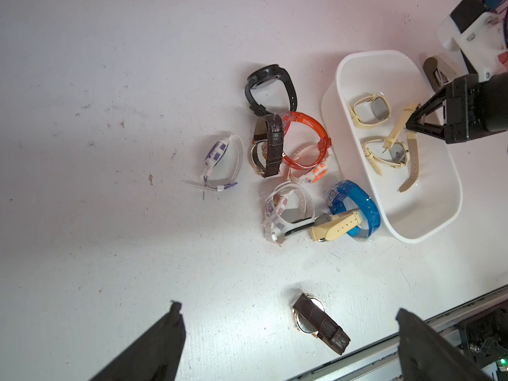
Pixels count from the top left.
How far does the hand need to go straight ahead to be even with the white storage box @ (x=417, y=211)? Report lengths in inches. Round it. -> 10 in.
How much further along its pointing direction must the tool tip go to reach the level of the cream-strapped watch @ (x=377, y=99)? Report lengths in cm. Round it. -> 33 cm.
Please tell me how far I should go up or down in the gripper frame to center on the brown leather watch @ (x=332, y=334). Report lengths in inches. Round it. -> Down 5 in.
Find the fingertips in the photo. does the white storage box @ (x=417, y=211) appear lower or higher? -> Higher.
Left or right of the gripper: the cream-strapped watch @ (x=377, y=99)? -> Right.
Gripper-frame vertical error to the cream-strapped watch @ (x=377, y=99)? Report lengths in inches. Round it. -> Up 2 in.
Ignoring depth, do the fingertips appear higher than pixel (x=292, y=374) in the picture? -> Yes.
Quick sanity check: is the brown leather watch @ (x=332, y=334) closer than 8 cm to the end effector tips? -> No.
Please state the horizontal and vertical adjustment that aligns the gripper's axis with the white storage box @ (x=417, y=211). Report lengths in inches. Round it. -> Right 9 in / down 4 in.
